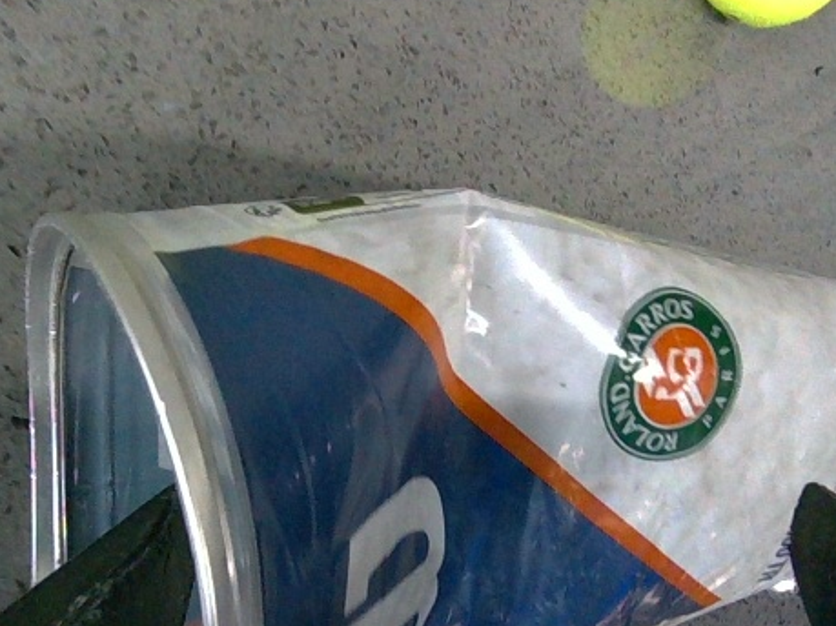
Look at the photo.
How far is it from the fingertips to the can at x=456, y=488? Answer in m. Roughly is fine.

Roughly 0.01 metres

